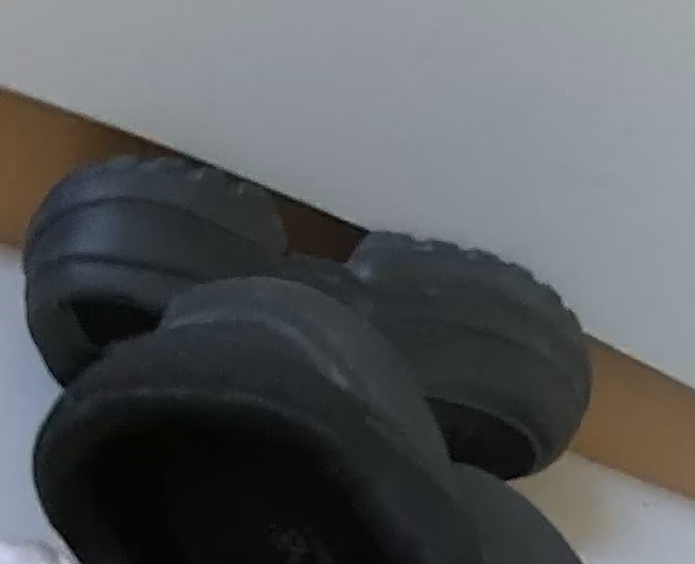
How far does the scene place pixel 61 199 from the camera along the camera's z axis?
0.291 meters

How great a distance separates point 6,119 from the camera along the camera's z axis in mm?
299

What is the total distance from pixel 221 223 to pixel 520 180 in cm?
12.3

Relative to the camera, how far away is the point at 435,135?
302 mm

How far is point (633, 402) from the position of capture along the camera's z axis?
1.342 feet

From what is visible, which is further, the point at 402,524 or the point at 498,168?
the point at 498,168

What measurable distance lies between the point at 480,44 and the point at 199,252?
0.129 m

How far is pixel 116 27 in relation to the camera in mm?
269

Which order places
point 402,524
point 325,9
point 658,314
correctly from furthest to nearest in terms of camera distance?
point 658,314
point 325,9
point 402,524

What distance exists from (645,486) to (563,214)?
0.825 feet

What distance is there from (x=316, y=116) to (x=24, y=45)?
120 mm

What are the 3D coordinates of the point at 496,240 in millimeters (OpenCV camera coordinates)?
(65, -19, 336)

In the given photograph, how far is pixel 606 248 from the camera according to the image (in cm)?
33.6

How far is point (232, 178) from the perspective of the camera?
31.5 cm

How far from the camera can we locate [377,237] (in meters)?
0.331

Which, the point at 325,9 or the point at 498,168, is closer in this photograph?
the point at 325,9

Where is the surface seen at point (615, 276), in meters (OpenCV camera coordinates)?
(0.125, -0.005, 0.347)
